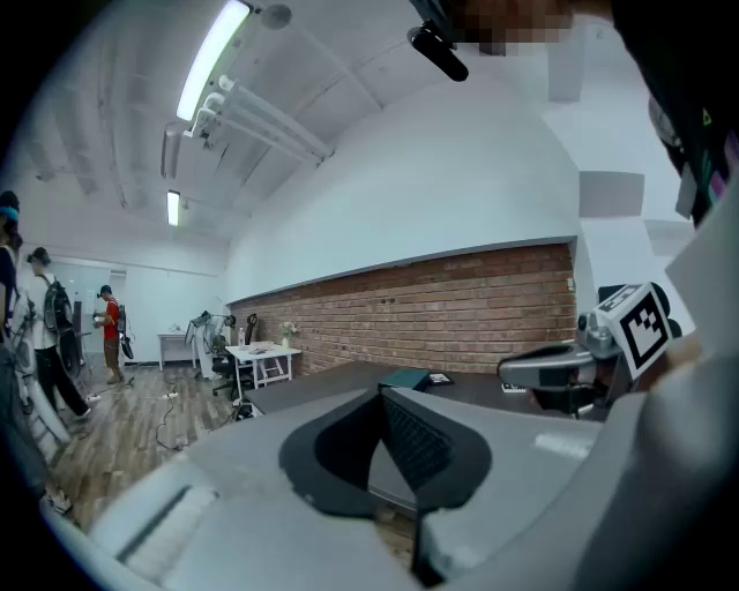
> Is a teal box in the frame? Return a boolean.
True
> Is the spot at <342, 241> less than 300 centimetres out from the lens? Return a boolean.
True
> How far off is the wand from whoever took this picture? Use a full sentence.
This photo doesn't show any wand.
